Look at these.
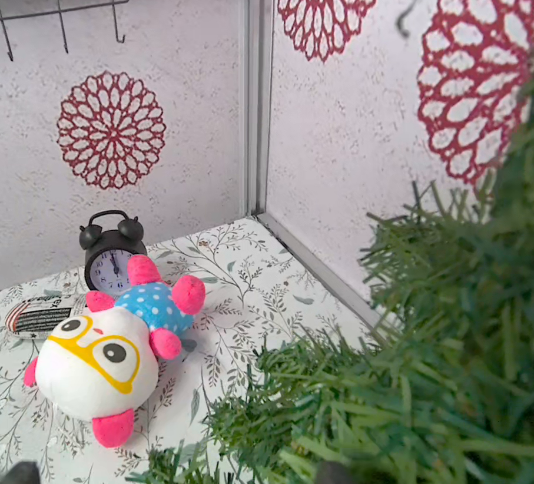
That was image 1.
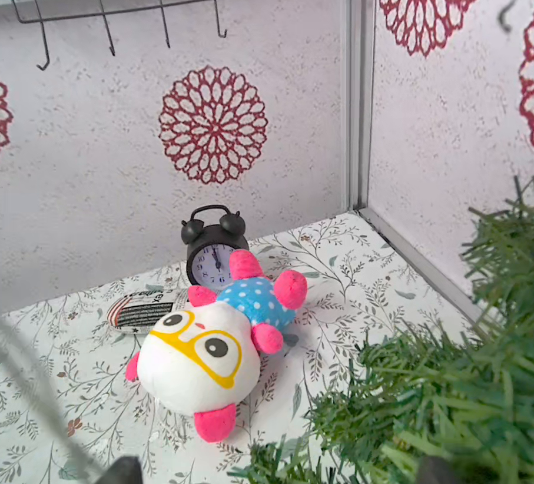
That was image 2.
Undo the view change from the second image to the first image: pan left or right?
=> left
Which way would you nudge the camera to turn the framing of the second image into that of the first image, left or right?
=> right
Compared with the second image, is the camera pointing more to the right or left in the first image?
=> right
